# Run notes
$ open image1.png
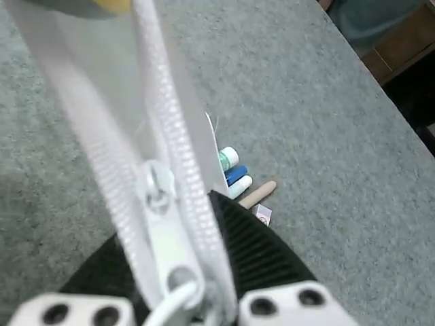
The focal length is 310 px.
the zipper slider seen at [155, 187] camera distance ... 9 centimetres
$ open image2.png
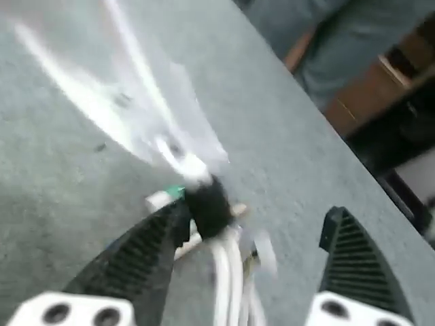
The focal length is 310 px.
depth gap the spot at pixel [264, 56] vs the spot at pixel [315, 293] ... 17 centimetres
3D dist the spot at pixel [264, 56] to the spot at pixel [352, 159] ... 23 centimetres
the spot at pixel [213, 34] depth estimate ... 51 centimetres
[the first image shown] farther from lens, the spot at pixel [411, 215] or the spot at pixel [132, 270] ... the spot at pixel [411, 215]
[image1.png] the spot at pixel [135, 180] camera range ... 9 centimetres
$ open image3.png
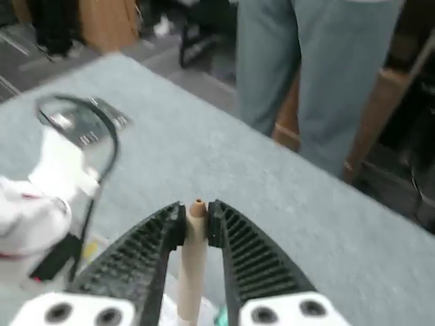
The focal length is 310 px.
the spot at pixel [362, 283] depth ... 41 centimetres
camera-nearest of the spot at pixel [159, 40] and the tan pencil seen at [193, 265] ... the tan pencil seen at [193, 265]
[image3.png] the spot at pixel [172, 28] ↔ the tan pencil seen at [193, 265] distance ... 236 centimetres
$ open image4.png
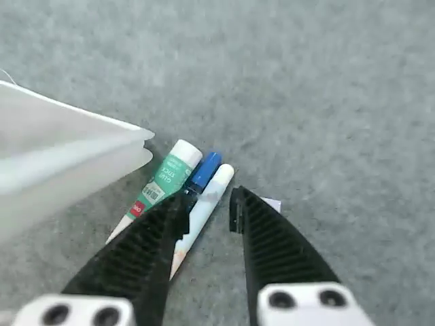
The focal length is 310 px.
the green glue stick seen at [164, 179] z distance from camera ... 19 centimetres
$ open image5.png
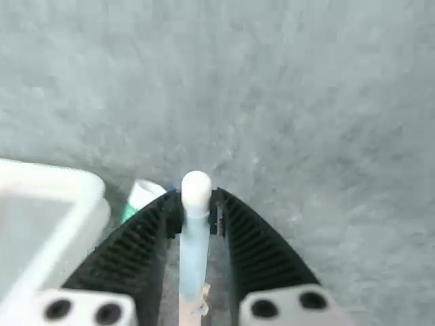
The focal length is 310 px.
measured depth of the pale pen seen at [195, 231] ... 14 centimetres
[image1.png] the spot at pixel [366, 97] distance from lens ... 44 centimetres
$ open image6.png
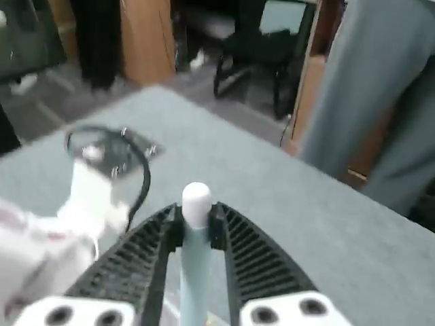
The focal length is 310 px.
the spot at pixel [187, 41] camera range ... 230 centimetres
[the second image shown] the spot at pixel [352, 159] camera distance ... 50 centimetres
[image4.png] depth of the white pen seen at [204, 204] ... 20 centimetres
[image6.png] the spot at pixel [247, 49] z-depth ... 161 centimetres
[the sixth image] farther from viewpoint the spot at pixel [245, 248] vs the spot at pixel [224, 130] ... the spot at pixel [224, 130]
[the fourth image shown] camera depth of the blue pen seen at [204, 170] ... 20 centimetres
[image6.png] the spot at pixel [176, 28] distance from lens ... 218 centimetres
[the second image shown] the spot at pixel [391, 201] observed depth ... 49 centimetres
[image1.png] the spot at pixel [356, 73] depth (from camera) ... 45 centimetres
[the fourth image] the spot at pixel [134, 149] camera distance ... 18 centimetres
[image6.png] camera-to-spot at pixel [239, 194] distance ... 50 centimetres
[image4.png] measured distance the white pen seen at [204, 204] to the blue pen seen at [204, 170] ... 2 centimetres
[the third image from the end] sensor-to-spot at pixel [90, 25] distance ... 23 centimetres
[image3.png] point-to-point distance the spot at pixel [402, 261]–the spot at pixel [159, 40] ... 207 centimetres
